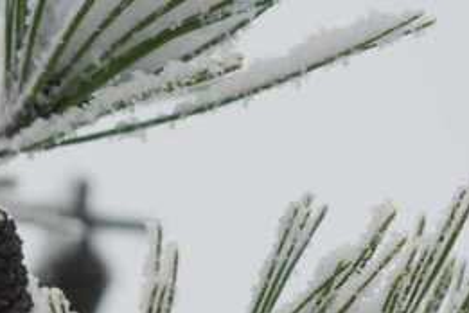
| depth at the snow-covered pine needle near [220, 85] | 40 centimeters |
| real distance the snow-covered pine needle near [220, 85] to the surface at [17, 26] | 6 centimeters |
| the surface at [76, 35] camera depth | 41 centimeters |
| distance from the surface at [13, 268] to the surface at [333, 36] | 10 centimeters |
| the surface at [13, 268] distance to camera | 39 centimeters |
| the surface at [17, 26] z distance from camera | 42 centimeters |
